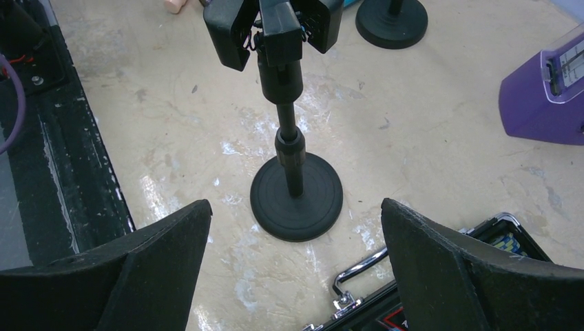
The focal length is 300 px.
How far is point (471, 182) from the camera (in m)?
0.363
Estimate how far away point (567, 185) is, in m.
0.358
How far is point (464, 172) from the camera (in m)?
0.368
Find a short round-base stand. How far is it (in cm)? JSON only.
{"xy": [392, 20], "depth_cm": 44.8}
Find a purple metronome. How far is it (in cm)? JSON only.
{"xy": [540, 93], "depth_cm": 34.0}
